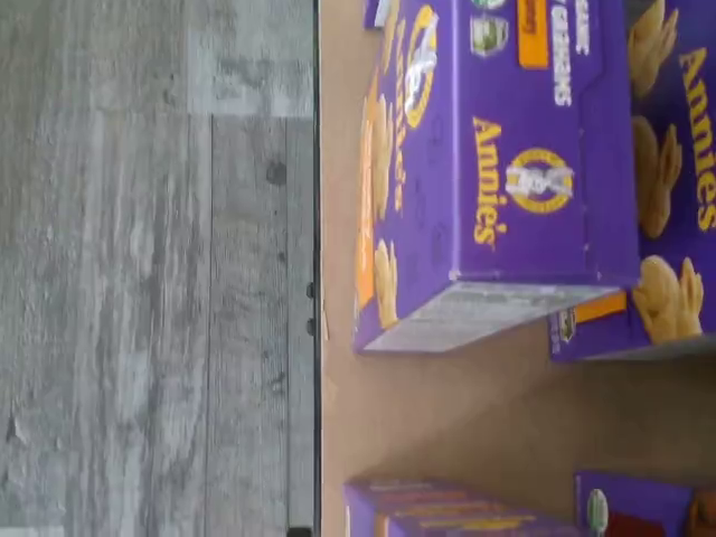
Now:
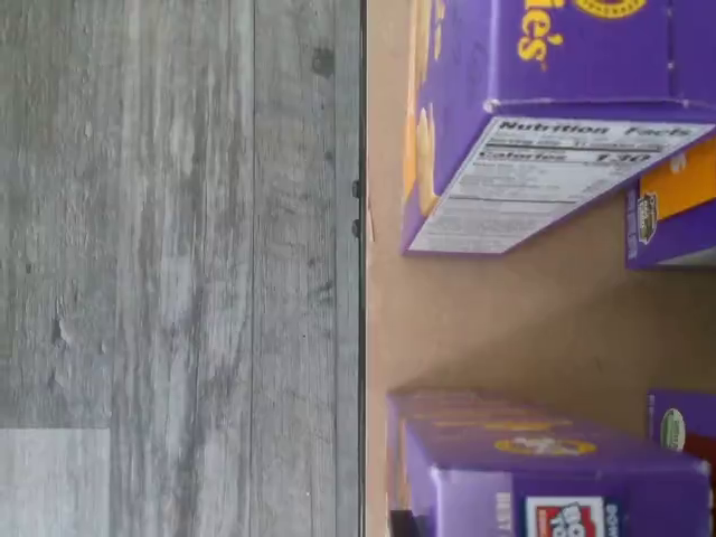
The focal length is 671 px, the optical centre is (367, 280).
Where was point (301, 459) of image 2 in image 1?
out of view
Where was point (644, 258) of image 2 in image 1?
[567, 354]
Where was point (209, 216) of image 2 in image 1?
[167, 313]
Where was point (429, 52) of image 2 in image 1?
[388, 199]
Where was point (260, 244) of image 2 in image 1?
[216, 339]
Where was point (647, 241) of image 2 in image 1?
[567, 339]
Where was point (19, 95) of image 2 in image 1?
out of view
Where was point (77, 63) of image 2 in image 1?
[40, 169]
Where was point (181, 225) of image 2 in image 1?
[140, 322]
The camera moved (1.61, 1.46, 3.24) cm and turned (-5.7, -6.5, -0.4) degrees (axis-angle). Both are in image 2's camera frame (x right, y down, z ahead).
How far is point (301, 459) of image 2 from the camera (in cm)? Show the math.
Match in image 1: out of view, so can't triangulate
Depth by eye ≈ 37.1 cm
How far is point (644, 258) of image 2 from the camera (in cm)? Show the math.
Match in image 1: (567, 354)
Lens distortion: small
Corrected for the turn = (567, 354) rotated by (5.7, 6.5, 0.4) degrees = (651, 290)
Parallax in y = 290 - 258 = 32 px
Pixels from centre = 290 - 280 = 10 px
Depth = (focal length · move down - pixels from centre · move ahead) / parallax = (671 · 1.46 - 10 · 3.24) / 32 = (979.66 - 32.4) / 32 = 947.26 / 32 = 29.6 cm
